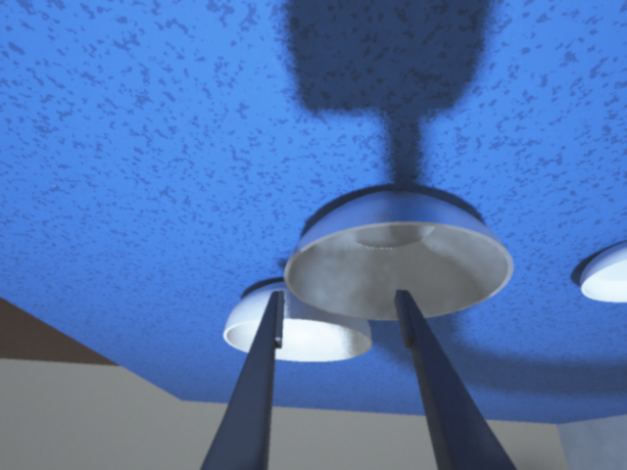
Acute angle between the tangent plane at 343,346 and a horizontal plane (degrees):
80°
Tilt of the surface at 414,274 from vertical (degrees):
41°
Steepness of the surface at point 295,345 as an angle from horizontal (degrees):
75°
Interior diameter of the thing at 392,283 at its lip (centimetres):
9.9 cm
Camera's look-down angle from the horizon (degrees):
32°
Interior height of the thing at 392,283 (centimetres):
3.4 cm
